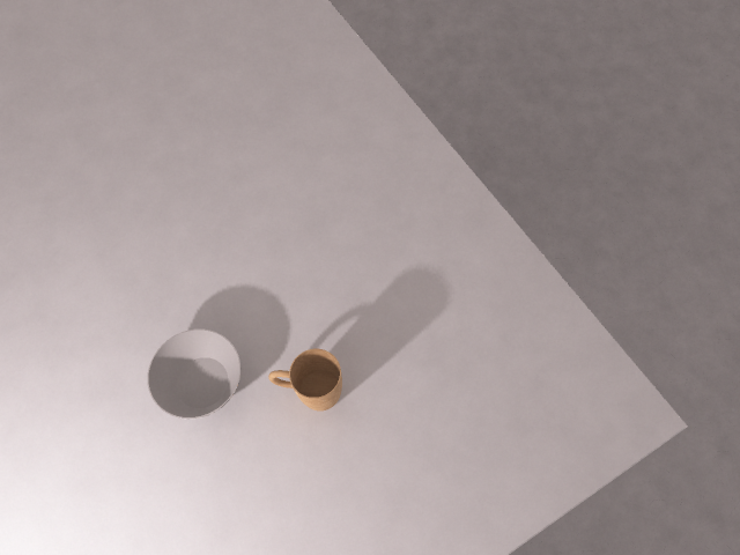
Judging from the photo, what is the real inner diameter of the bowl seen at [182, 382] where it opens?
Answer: 13.5cm
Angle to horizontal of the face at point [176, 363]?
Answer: 52 degrees
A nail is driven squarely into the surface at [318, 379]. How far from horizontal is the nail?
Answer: 90 degrees
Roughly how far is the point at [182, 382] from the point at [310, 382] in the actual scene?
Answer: 19.9cm
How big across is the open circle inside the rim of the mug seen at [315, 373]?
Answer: 7.0cm
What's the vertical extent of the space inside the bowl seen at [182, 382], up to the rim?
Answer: 4.9cm
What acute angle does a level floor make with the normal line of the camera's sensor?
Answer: 64 degrees
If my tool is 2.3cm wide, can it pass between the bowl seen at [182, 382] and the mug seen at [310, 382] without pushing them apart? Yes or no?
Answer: Yes
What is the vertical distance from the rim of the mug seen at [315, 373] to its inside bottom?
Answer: 8.3cm
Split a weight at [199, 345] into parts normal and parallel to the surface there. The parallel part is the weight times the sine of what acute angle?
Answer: 57 degrees
